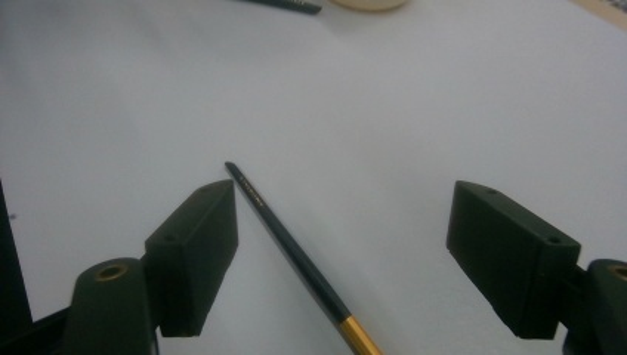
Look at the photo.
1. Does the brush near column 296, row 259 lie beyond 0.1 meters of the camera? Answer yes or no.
yes
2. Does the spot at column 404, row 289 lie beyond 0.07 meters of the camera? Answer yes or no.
yes
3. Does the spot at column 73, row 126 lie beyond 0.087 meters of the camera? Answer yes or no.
yes
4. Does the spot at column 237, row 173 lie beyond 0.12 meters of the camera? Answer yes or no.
yes
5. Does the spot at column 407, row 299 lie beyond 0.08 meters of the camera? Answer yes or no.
yes
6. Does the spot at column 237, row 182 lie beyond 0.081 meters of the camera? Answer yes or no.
yes
